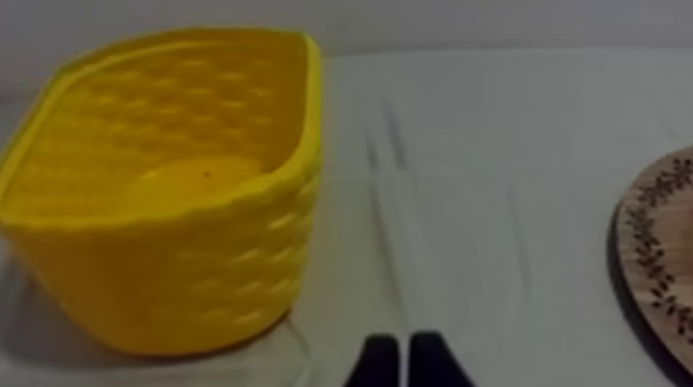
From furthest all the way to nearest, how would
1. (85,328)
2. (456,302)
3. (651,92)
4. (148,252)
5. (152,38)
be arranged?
(651,92), (152,38), (456,302), (85,328), (148,252)

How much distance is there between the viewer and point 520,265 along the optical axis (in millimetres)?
425

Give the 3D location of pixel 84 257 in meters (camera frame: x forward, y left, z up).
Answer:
(0.308, 0.131, -0.030)

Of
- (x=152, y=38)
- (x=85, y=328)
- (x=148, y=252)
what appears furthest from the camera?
(x=152, y=38)

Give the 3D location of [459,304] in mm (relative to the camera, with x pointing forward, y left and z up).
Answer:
(401, -70, -69)

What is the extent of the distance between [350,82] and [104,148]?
0.266 metres

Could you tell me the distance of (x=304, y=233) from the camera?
0.361m

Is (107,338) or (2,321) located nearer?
(107,338)

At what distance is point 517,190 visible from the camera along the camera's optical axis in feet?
1.606

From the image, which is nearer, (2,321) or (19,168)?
(19,168)

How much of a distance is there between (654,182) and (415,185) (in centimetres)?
18.8

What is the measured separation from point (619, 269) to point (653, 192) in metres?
0.084

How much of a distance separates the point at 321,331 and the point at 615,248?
210 mm

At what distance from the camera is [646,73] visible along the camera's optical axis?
644 mm

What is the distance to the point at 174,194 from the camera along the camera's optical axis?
1.609 feet

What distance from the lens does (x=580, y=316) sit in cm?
38.4

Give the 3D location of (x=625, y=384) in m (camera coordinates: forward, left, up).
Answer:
(0.337, -0.158, -0.107)

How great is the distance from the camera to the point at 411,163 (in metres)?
0.528

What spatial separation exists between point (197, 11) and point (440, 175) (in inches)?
12.67

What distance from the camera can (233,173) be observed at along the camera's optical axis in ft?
1.651

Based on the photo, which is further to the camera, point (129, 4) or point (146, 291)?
point (129, 4)

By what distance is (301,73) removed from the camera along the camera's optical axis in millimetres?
435

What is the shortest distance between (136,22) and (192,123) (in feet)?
0.733
